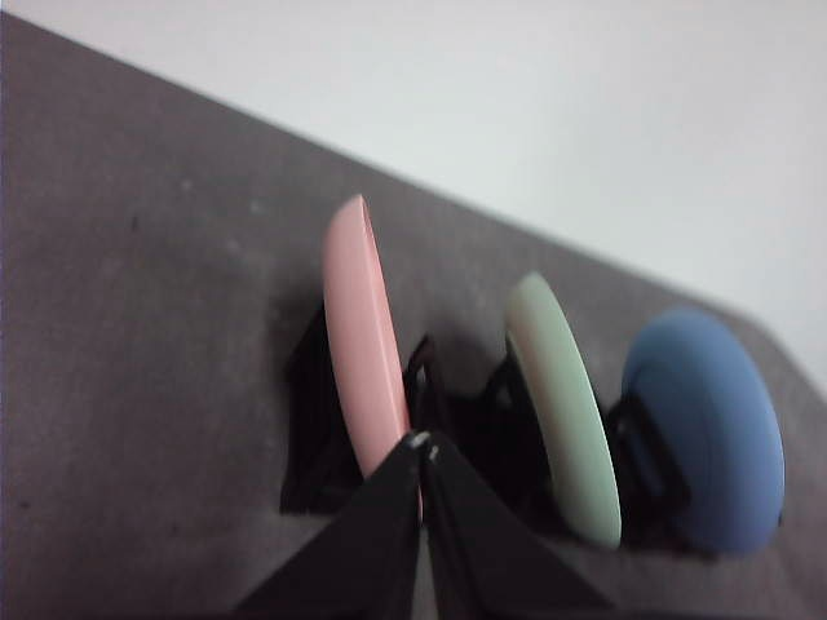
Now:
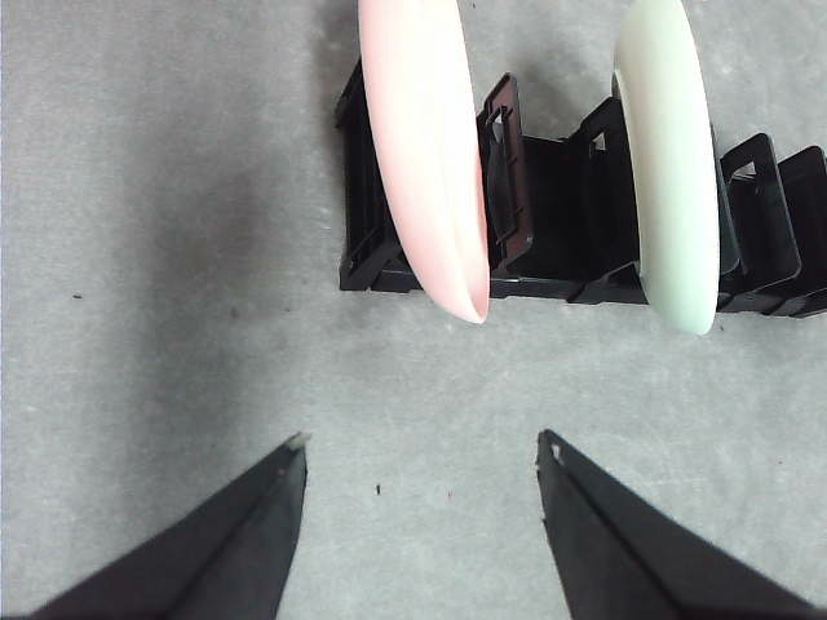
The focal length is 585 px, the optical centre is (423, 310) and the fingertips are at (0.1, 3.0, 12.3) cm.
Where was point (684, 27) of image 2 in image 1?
[551, 296]
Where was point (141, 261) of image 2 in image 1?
[93, 477]
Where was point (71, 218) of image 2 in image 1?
[36, 436]
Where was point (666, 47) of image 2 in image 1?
[541, 307]
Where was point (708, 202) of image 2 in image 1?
[596, 426]
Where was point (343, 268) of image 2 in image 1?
[284, 491]
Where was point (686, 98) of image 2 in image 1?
[563, 345]
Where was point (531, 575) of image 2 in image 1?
out of view
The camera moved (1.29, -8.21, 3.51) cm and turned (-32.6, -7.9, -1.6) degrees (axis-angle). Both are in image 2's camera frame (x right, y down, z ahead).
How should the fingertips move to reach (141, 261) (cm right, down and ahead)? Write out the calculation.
In image 1: (93, 477)
Lens distortion: small
Corrected for the turn = (93, 477) rotated by (32.6, 7.9, 1.6) degrees = (192, 127)
Disparity in y = 127 - 261 = -134 px
Pixels from centre = 127 - 310 = -183 px
Depth = (focal length * move down - pixels from centre * move ahead) / disparity = (585 * (-8.21) - (-183) * 3.51) / (-134) = (-4802.85 - (-642.33)) / (-134) = -4160.52 / (-134) = 31.0 cm
Right of the camera = (x - centre x) * depth / focal length = (141 - 423) * 31.0 / 585 = -14.9 cm
Down from the camera = (y - centre y) * depth / focal length = (261 - 310) * 31.0 / 585 = -2.6 cm
Offset = (right, down, depth) - fingertips = (-14.9, -2.6, 31.0) - (0.1, 3.0, 12.3) = (-15.0, -5.6, 18.7) cm
Between the fingers? no
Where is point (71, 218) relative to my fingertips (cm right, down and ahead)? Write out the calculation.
In image 1: (36, 436)
Lens distortion: small
Corrected for the turn = (36, 436) rotated by (32.6, 7.9, 1.6) degrees = (131, 85)
Disparity in y = 85 - 218 = -133 px
Pixels from centre = 85 - 310 = -225 px
Depth = (focal length * move down - pixels from centre * move ahead) / disparity = (585 * (-8.21) - (-225) * 3.51) / (-133) = (-4802.85 - (-789.75)) / (-133) = -4013.1 / (-133) = 30.2 cm
Right of the camera ≈ -18.0 cm
Down from the camera ≈ -4.7 cm
Offset = (right, down, depth) - fingertips = (-18.0, -4.7, 30.2) - (0.1, 3.0, 12.3) = (-18.1, -7.7, 17.9) cm
Between the fingers? no
